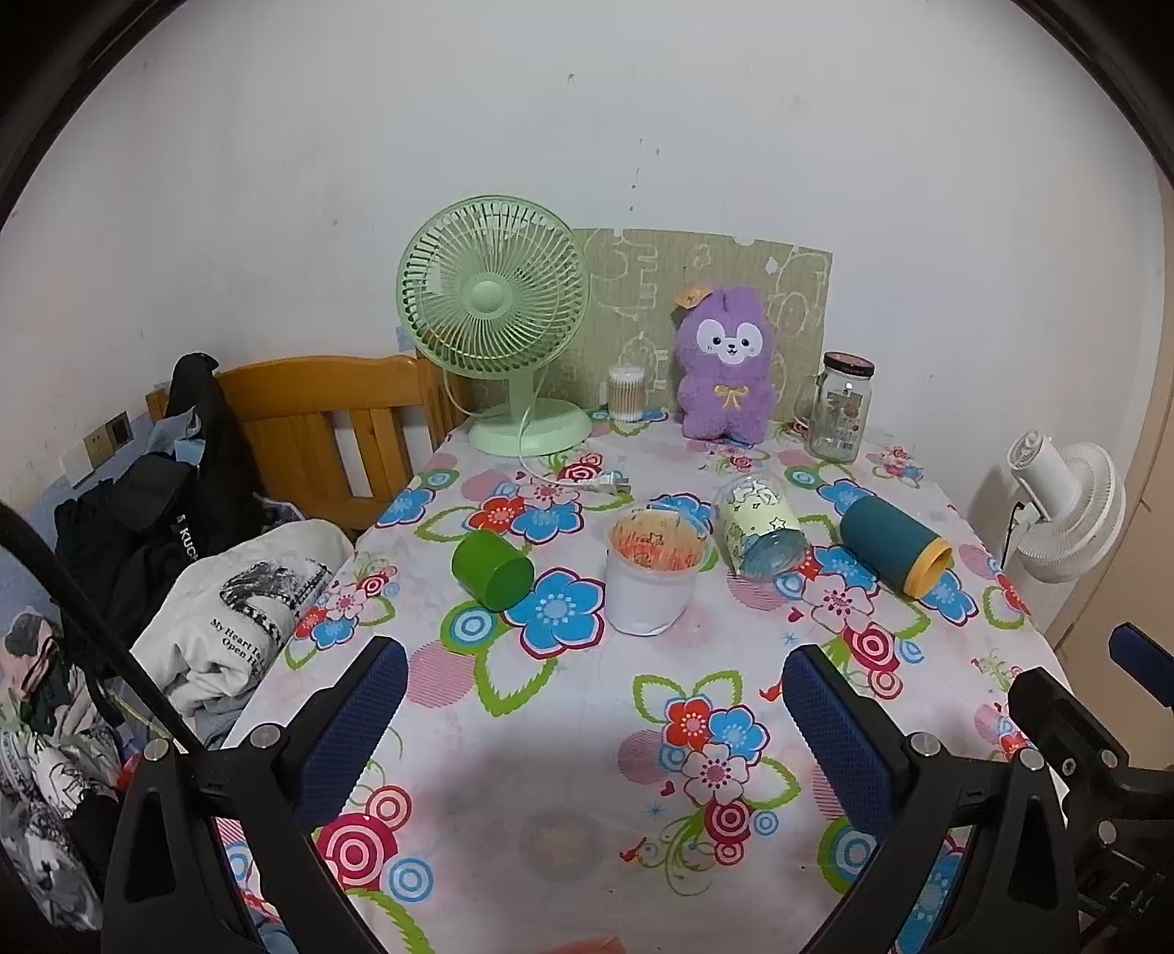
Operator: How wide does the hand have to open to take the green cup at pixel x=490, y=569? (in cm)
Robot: 6.7 cm
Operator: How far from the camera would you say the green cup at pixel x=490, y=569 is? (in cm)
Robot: 32.7 cm
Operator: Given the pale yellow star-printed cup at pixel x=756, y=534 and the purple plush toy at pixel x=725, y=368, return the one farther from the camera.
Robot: the purple plush toy
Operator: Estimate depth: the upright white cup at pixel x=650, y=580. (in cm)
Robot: 28.8 cm
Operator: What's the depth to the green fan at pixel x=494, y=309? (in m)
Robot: 0.431 m
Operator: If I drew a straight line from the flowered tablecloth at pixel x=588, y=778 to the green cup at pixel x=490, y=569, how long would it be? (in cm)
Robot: 16.5 cm
